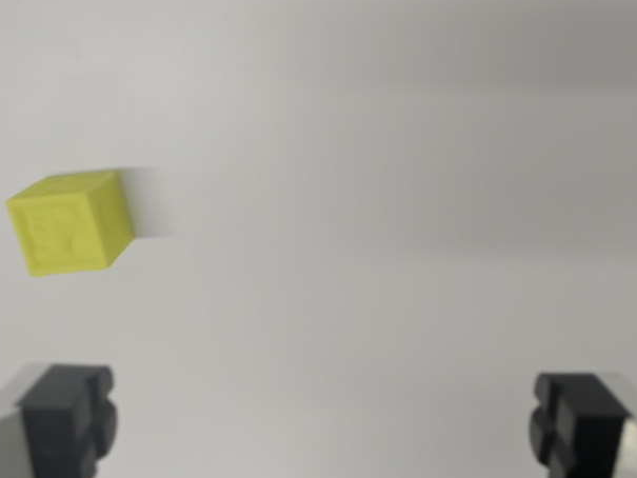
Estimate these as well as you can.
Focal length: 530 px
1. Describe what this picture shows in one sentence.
A yellow-green cube sits on the left of a plain pale surface, with two dark gripper fingers visible at the bottom corners.
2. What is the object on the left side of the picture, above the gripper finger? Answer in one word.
Cube
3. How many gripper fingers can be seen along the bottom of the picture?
Two gripper fingers
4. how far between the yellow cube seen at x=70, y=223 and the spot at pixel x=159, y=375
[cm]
roughly 15.5 cm
